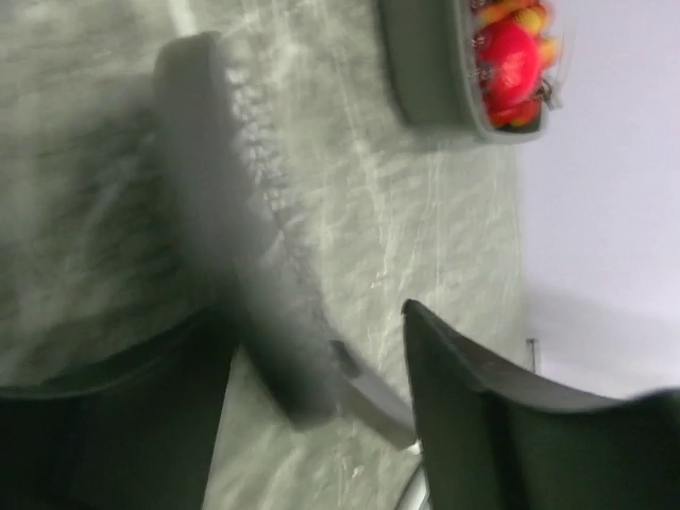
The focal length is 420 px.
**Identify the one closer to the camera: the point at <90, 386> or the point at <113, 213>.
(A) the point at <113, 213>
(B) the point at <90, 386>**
B

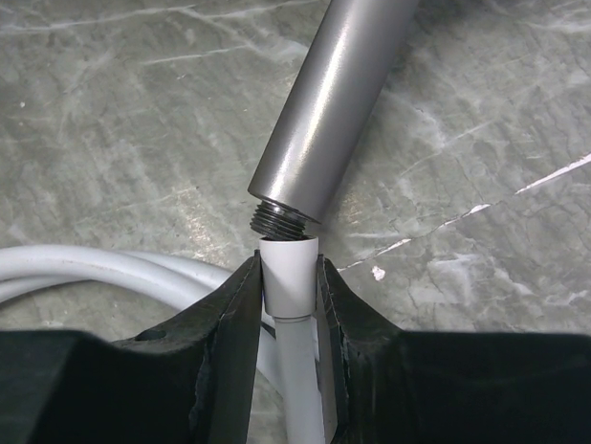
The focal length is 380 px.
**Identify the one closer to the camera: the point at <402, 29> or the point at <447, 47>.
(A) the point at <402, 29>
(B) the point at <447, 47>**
A

